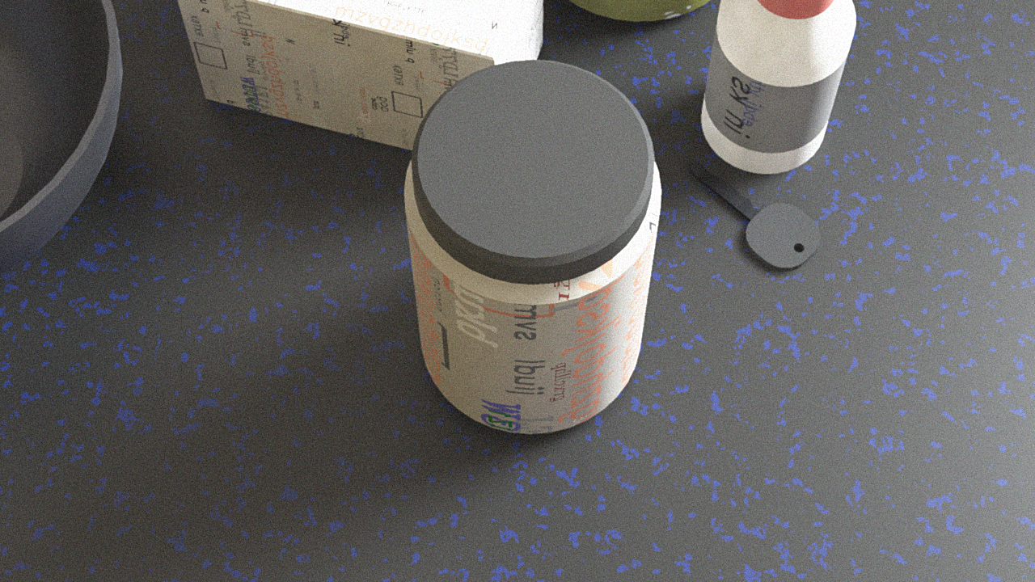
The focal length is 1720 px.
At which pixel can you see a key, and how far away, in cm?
[768, 225], 64.6 cm

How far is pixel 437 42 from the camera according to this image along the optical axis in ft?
1.96

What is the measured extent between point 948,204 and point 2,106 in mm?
367

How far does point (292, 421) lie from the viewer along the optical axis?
2.011 feet

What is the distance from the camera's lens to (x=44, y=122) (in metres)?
0.66

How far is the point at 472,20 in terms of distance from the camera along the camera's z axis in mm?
601

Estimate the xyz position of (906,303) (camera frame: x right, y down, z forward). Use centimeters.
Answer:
(14.3, 0.5, 63.4)

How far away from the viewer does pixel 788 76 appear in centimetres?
60.2

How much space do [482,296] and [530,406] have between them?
77mm

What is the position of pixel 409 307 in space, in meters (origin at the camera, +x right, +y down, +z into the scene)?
(-0.040, 0.006, 0.634)

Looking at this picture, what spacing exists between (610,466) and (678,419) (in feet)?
0.10

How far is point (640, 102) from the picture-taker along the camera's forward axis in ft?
2.22

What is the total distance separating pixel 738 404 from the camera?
0.62 m

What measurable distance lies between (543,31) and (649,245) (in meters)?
0.19

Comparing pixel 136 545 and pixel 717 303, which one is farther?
pixel 717 303

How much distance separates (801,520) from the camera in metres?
0.60

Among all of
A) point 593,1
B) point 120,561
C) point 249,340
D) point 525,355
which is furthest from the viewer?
point 593,1

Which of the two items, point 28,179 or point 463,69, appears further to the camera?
point 28,179
